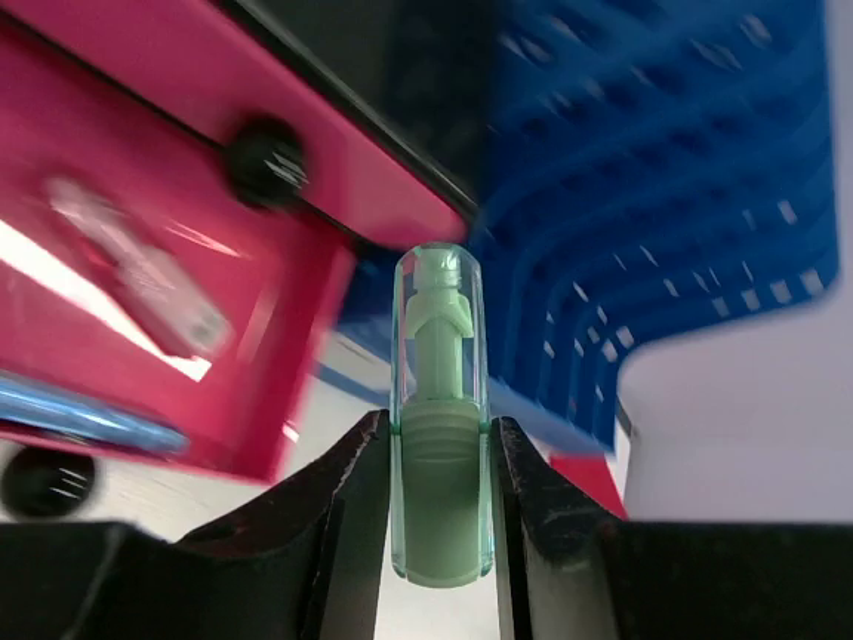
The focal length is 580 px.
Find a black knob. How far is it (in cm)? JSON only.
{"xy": [264, 156], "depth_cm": 17.4}
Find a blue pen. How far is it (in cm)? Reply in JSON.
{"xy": [31, 403], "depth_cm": 18.1}
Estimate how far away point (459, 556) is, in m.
0.14
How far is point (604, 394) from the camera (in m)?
0.51
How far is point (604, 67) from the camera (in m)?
0.27
